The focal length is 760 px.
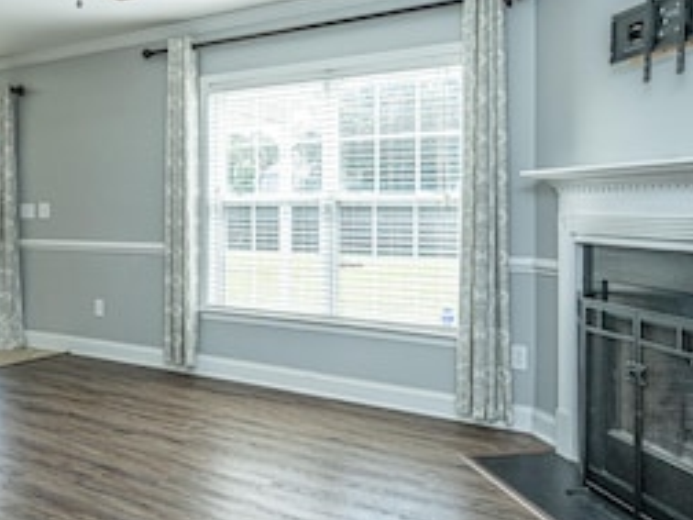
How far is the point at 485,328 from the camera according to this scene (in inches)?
172

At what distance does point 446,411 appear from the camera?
4.65 metres

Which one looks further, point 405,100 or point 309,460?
point 405,100

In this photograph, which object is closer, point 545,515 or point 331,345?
point 545,515

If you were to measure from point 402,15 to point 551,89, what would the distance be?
1.02 metres

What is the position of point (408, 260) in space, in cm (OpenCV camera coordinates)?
(35, -2, 471)

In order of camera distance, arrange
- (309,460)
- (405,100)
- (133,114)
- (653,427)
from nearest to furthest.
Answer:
(653,427)
(309,460)
(405,100)
(133,114)

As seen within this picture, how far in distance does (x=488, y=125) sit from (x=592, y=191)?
0.83 m

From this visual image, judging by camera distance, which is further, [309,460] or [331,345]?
[331,345]

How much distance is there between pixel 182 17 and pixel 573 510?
3.91 m

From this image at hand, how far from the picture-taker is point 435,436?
4318mm

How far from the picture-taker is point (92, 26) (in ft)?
17.5

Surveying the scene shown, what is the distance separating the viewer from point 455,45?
4.41 metres

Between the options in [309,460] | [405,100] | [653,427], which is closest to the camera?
[653,427]

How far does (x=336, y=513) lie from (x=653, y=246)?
1.69 metres

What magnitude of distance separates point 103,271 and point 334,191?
2236 mm

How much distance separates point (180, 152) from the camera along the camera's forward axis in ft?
17.3

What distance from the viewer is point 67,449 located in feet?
12.6

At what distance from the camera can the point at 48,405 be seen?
4643 millimetres

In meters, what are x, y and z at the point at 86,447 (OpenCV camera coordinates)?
(-1.36, 0.95, 3.90)

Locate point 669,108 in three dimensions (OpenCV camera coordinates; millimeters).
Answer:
(1305, -641, 3251)

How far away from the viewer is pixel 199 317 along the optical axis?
18.1ft

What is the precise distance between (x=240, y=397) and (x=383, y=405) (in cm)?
92
